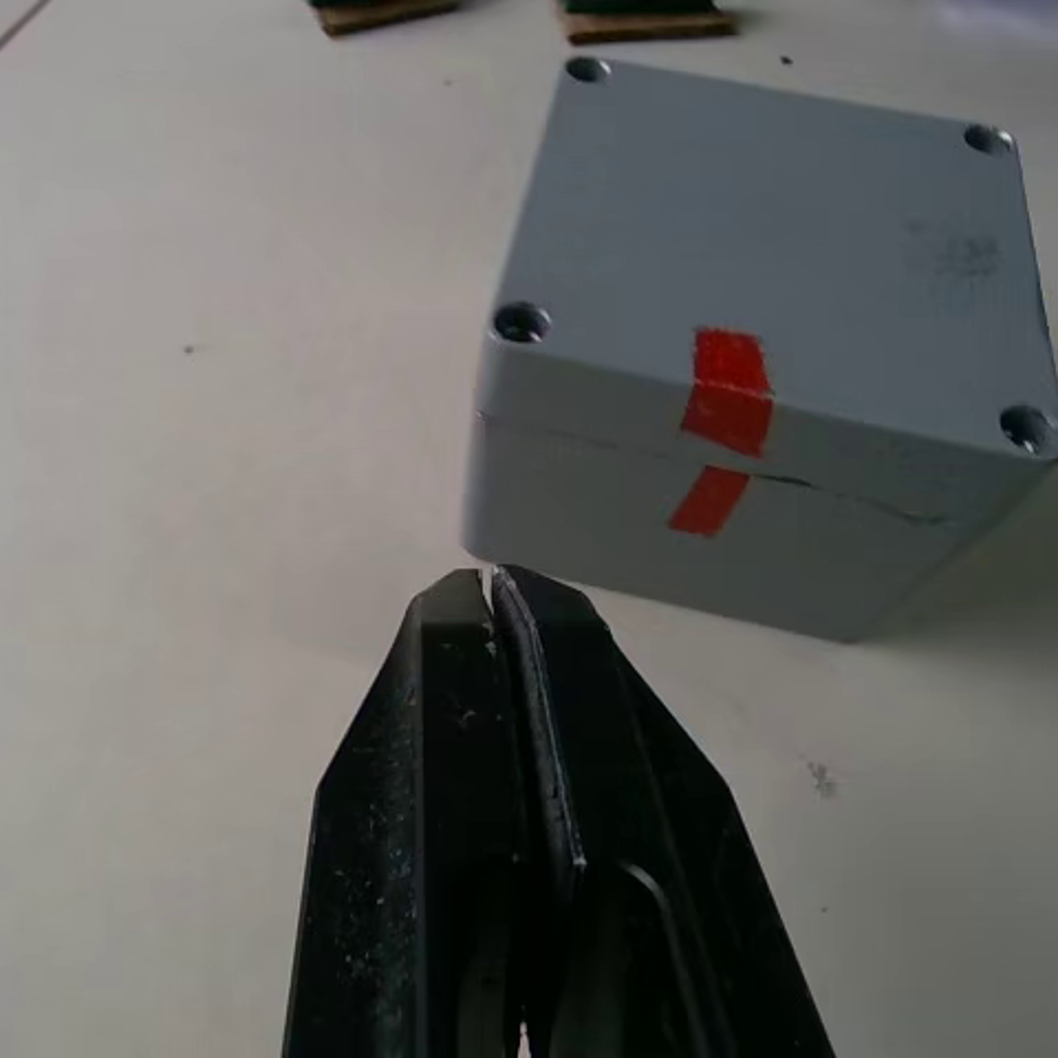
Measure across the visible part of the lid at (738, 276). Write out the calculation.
Real span ≈ 7.7 cm
Endpoints: (516, 232), (1048, 338)
Apparent span = √((1048 − 516)² + (338 − 232)²) = 542 px
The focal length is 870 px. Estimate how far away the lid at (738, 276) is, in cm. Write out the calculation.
Depth = focal length × real span / apparent span = 870 × 7.7 / 542 = 12.4 cm
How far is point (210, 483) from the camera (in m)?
0.174
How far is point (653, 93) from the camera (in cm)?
14.8
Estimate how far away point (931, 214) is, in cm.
13.4
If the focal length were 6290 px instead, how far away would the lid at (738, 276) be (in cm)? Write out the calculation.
Depth = focal length × real span / apparent span = 6290 × 7.7 / 542 = 89.4 cm
